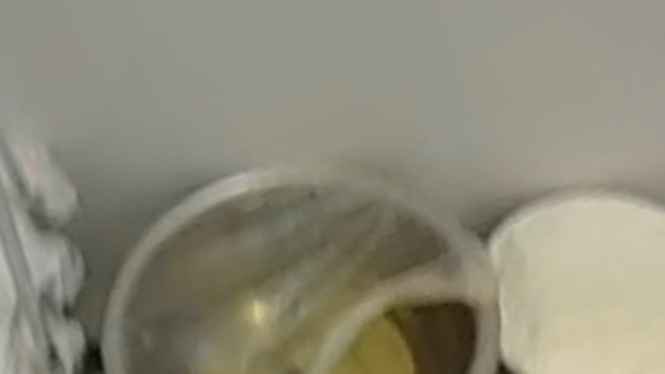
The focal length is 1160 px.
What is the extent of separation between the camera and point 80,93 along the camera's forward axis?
702mm

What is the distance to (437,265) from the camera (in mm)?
676

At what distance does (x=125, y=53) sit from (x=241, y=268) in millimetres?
159

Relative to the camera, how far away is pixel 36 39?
682 millimetres

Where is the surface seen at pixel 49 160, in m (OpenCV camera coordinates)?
(-0.165, -0.015, 0.670)

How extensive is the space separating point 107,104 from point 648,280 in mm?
351

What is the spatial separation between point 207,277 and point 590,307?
0.756ft

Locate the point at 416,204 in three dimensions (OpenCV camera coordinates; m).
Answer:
(0.050, 0.011, 0.691)

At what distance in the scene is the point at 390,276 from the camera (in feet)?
2.32

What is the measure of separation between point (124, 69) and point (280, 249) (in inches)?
6.09

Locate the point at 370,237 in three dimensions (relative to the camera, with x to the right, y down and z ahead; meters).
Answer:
(0.022, 0.030, 0.683)

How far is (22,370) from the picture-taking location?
61.4cm

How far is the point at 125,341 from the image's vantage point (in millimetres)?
635

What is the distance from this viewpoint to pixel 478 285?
64.7 cm

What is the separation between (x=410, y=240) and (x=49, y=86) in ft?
0.77

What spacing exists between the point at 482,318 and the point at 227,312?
15.1 centimetres

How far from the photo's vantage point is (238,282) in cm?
66.9

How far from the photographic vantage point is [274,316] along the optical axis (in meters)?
0.69
